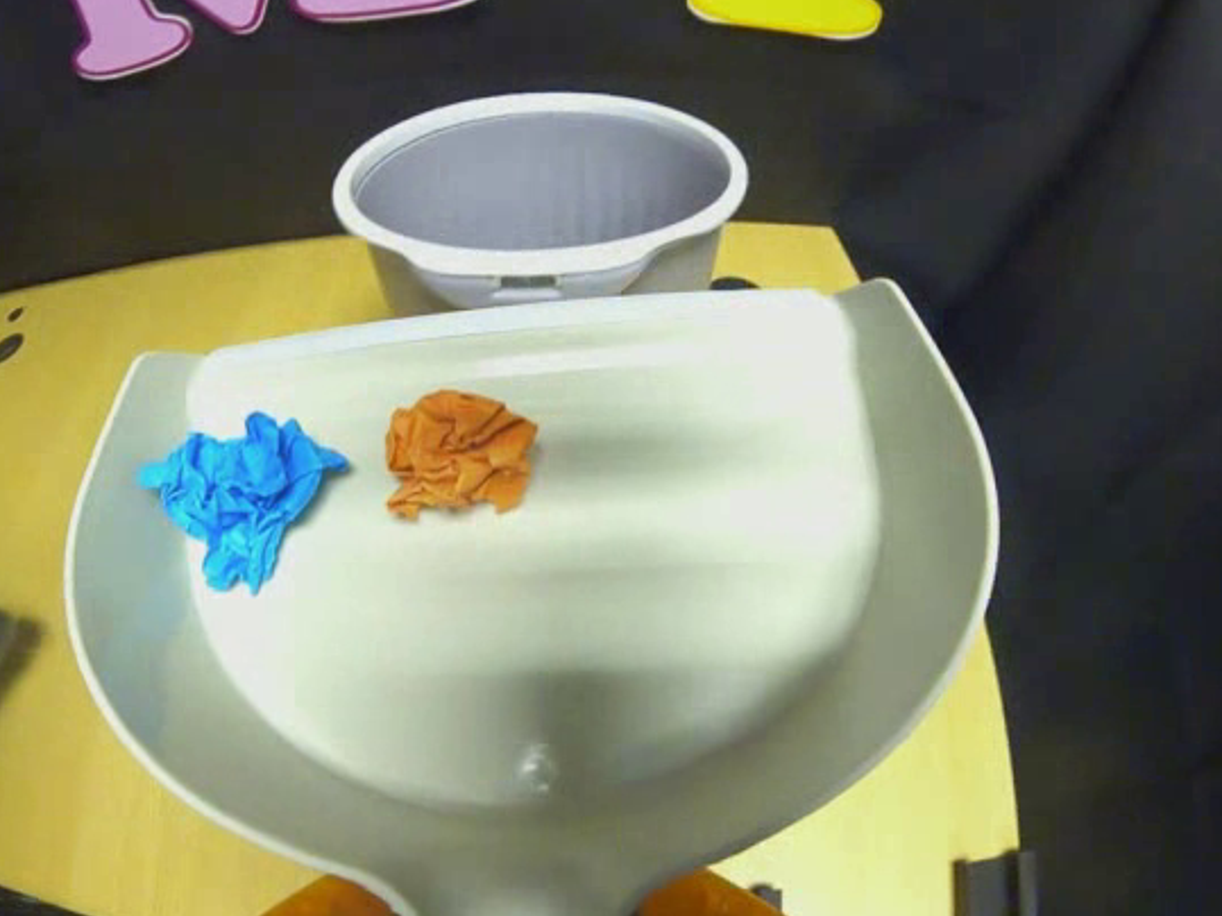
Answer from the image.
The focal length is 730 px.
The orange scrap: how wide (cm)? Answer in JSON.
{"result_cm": 3.4}
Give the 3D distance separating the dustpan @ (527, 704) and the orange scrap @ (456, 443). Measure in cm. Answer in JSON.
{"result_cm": 7.0}
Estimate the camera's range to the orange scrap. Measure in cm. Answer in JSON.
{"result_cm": 17.1}
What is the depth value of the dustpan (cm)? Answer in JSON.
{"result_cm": 15.0}
